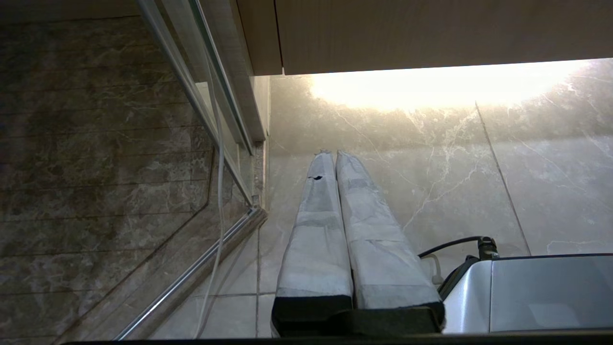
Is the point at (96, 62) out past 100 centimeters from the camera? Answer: no
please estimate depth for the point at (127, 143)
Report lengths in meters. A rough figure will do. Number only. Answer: 0.68
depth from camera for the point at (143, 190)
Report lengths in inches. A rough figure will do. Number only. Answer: 25
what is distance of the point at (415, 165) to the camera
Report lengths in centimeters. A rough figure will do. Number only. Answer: 68
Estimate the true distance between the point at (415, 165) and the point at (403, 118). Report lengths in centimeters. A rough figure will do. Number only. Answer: 12
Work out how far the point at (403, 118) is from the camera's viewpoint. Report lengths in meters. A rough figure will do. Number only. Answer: 0.73
